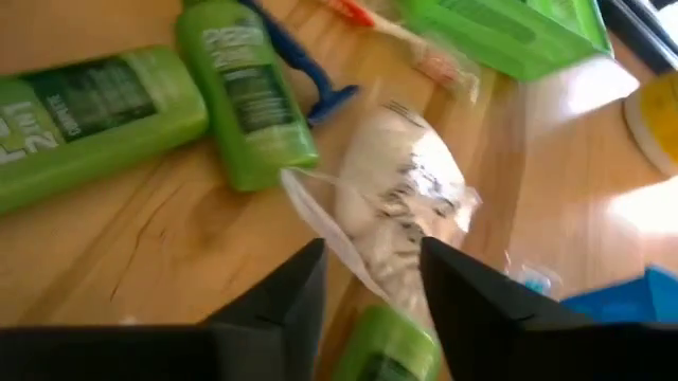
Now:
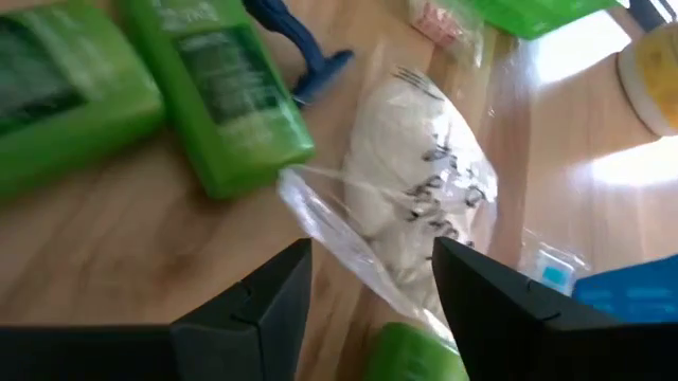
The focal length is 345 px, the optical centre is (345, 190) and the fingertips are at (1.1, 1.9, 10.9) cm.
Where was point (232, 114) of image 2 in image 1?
[256, 127]
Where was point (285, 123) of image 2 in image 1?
[296, 136]
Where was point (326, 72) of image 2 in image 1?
[333, 101]
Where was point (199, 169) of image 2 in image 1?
[228, 166]
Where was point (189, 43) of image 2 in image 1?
[230, 75]
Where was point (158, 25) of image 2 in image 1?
[210, 62]
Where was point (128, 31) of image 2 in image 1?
[189, 66]
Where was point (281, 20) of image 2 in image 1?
[302, 61]
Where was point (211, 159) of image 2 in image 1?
[238, 158]
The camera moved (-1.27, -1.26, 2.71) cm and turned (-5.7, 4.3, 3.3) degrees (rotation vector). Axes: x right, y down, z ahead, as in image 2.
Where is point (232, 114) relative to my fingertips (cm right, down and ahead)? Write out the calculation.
In image 1: (256, 127)
Lens distortion: small
With the camera's turn undone = (256, 127) rotated by (5.7, -4.3, -3.3) degrees = (221, 95)
Disparity in y = 95 − 114 = -19 px
Pixels from centre = 95 − 190 = -95 px
Depth = (focal length × move down − pixels from centre × move ahead) ÷ disparity = (345 × (-1.26) − (-95) × 2.71) ÷ (-19) = (-434.7 − (-257.45)) ÷ (-19) = -177.25 ÷ (-19) = 9.3 cm
Right of the camera = (x − centre x) × depth ÷ focal length = (232 − 345) × 9.3 ÷ 345 = -3.0 cm
Down from the camera = (y − centre y) × depth ÷ focal length = (114 − 190) × 9.3 ÷ 345 = -2.0 cm
From the fingertips = (right, down, depth) − fingertips = (-3.0, -2.0, 9.3) − (1.1, 1.9, 10.9) = (-4.1, -3.9, -1.6) cm
Would closing now pinch that exact spot? no
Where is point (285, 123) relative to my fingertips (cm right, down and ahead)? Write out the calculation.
In image 1: (296, 136)
Lens distortion: small
With the camera's turn undone = (296, 136) rotated by (5.7, -4.3, -3.3) degrees = (264, 103)
Disparity in x = 264 − 285 = -21 px
Pixels from centre = 264 − 345 = -81 px
Depth = (focal length × move right − pixels from centre × move ahead) ÷ disparity = (345 × (-1.27) − (-81) × 2.71) ÷ (-21) = (-438.15 − (-219.51)) ÷ (-21) = -218.64 ÷ (-21) = 10.4 cm
Right of the camera = (x − centre x) × depth ÷ focal length = (285 − 345) × 10.4 ÷ 345 = -1.8 cm
Down from the camera = (y − centre y) × depth ÷ focal length = (123 − 190) × 10.4 ÷ 345 = -2.0 cm
From the fingertips = (right, down, depth) − fingertips = (-1.8, -2.0, 10.4) − (1.1, 1.9, 10.9) = (-2.9, -3.9, -0.5) cm
Would closing now pinch that exact spot? no
